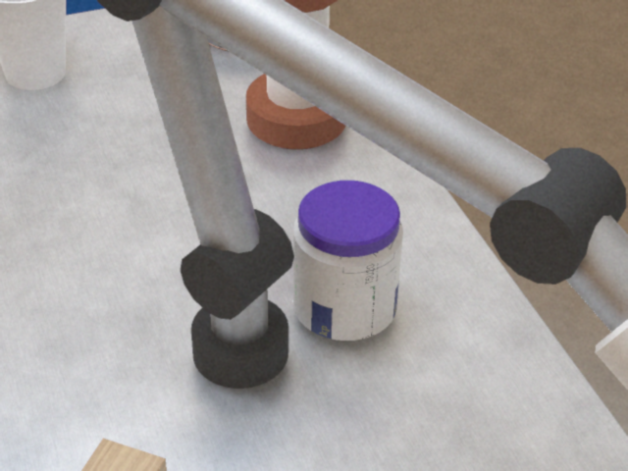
Along the camera's viewing axis, the jar at pixel 346,260 is 34 inches out.
The distance between the lens and point 257,378 is 35 inches.
The distance between the camera and point 84,256 comes out to 39 inches.
Between point 569,291 and point 288,204, the one lying at greater depth is point 569,291.
Between point 77,2 and point 534,335, the one lying at greater depth is point 77,2.
Taking depth into account, the jar at pixel 346,260 and point 257,378 are 4 inches apart.
From the viewpoint of this photo, point 470,341 is 37 inches away.
Point 84,256 lies at a distance from point 77,2 of about 58 inches.
